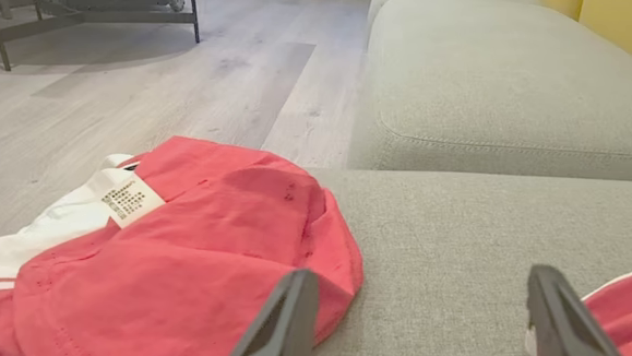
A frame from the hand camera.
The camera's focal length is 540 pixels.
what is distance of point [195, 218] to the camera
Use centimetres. 29.9 centimetres, roughly.
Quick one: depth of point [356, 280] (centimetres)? 29.7 centimetres.
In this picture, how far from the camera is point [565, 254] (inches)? The depth is 13.0 inches.
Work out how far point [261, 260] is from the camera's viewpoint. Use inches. About 10.5 inches.
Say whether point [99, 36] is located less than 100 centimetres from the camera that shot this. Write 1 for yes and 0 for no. 0
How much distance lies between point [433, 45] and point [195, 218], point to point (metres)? I get 0.723 metres.
